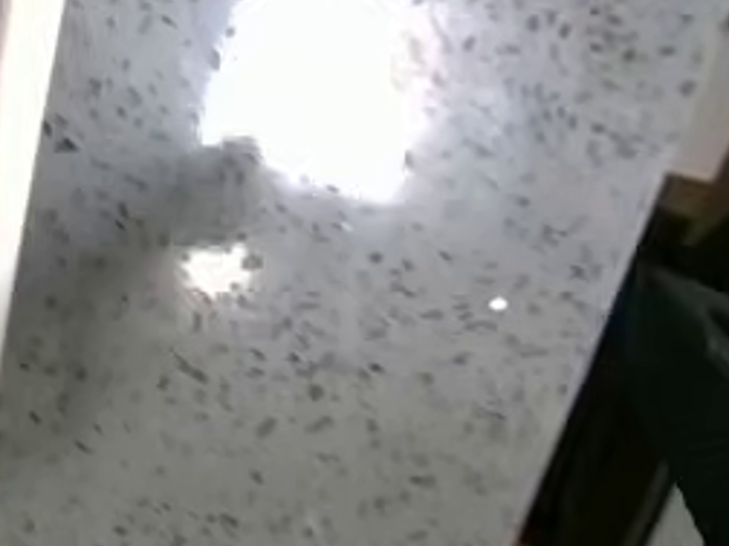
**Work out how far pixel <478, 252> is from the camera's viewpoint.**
22.2 centimeters

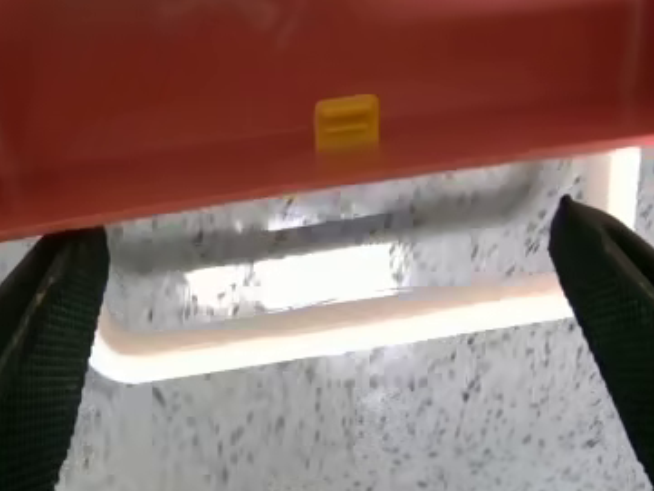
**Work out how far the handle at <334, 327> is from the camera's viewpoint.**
18.8 centimeters

